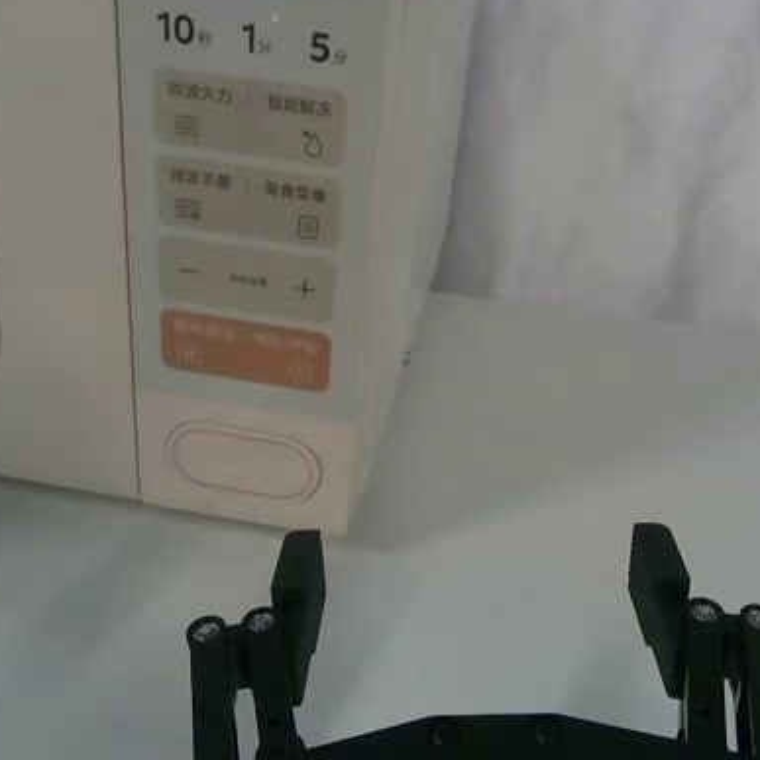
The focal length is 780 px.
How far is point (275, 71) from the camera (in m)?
0.221
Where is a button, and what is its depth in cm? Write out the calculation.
Pixel: (220, 456)
Opposite edges: (171, 451), (321, 474)
Apparent span = √((321 − 171)² + (474 − 451)²) = 152 px
Physical span ≈ 5.5 cm
Depth = focal length × physical span ÷ apparent span = 780 × 5.5 ÷ 152 = 28.2 cm
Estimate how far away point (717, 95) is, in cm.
54.9
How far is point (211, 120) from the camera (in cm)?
22.9
